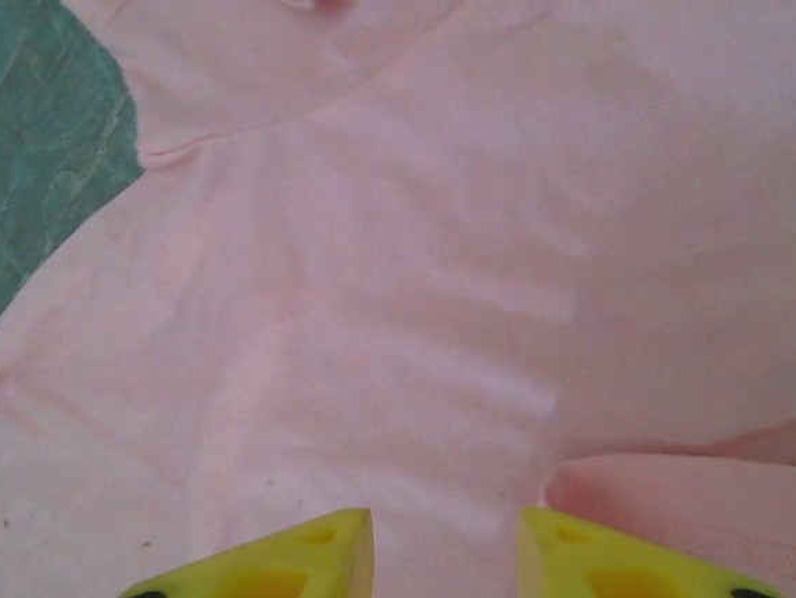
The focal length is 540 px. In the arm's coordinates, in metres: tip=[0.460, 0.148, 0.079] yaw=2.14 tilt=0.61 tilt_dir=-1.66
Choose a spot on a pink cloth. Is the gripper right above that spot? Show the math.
Pink cloth: at (411, 250)
Spot straight below the gripper: (549, 443)
Gap right in the picture ≈ -0.042 m
Gap up in the picture ≈ 0.052 m
Picture right, in the arm's axes = (cos(yaw), sin(yaw)) = (cos(2.14), sin(2.14)) = (-0.539, 0.842)
Picture up, in the arm's axes = (-sin(yaw), cos(yaw)) = (-0.842, -0.539)
Move = gap right × picture right + gap up × picture up = -0.042 × (-0.539, 0.842) + 0.052 × (-0.842, -0.539) = (-0.021, -0.063) m
Target = tip + move = (0.460, 0.148) + (-0.021, -0.063) = (0.439, 0.085) m
Length of the move = √((-0.021)² + (-0.063)²) = 0.066 m
Lined up (within 0.02 m)? 0.066 ≥ 0.02, so no
